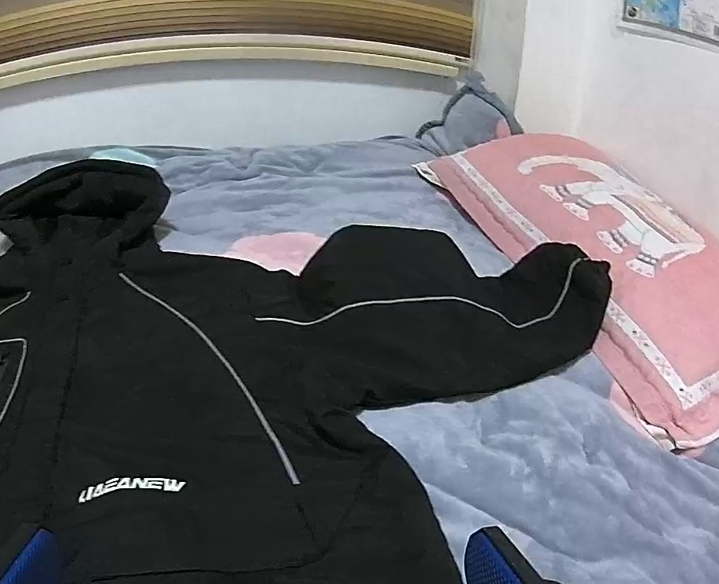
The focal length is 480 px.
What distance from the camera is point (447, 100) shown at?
3.775ft

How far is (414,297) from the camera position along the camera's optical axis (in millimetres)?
514

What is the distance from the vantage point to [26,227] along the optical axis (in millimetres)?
585

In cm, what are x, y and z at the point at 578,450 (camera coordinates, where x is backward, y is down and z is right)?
(-42.1, 14.1, 22.2)

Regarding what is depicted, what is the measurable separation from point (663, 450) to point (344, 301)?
1.309 feet

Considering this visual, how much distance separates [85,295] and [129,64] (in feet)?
2.11

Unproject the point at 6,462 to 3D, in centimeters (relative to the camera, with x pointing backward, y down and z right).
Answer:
(-28.3, 12.5, -27.5)

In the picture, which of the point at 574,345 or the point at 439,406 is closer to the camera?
the point at 439,406

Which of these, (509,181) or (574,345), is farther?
(509,181)

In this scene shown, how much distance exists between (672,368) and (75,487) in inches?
24.83

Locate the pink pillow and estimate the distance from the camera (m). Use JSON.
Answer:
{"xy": [660, 292], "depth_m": 0.559}

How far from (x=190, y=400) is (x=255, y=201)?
52.4 cm

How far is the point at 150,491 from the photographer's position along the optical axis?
291mm

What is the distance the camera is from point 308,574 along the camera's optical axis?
0.853 feet

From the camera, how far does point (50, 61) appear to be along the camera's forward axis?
0.80 m

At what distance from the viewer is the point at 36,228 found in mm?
596

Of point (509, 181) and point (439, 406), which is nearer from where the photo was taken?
point (439, 406)

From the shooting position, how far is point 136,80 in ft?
3.00
